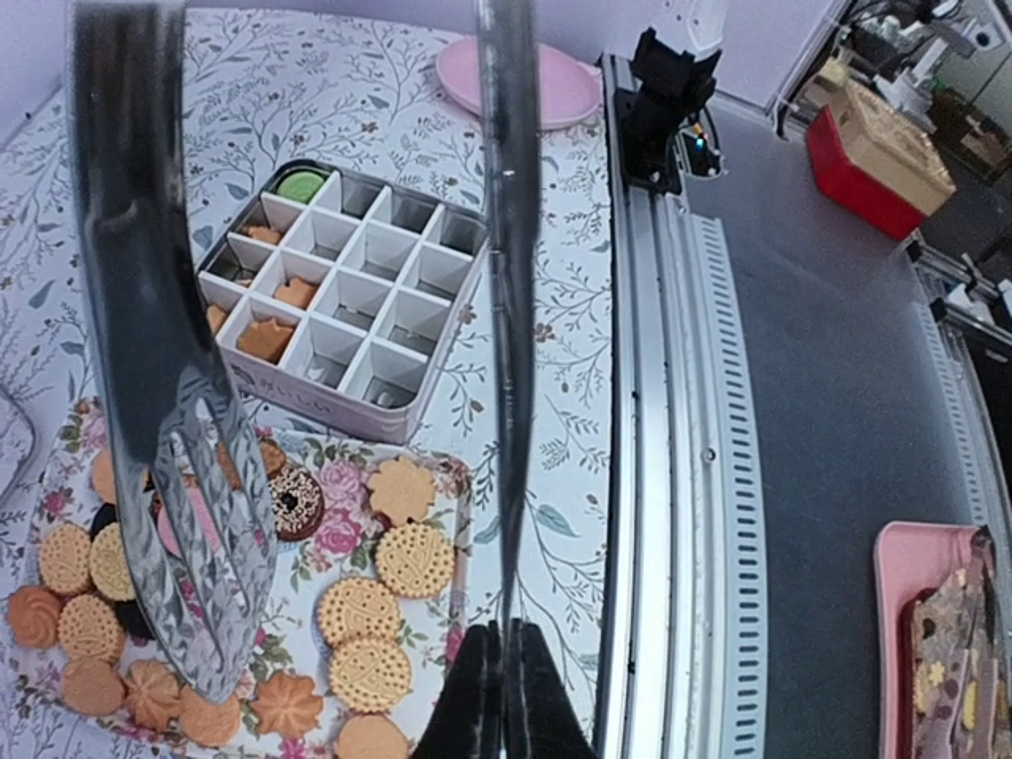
What would you say the width of the golden cookie at (413,552) is, in meters? Just the number.
Answer:
0.046
Report the point-to-point distance between the floral tray at (339,552) and the golden cookie at (413,552). (in meters) Just the number.
Answer:
0.047
Need the farther of the divided box at (391,256) and the golden cookie at (413,552) from the camera.
Answer:
divided box
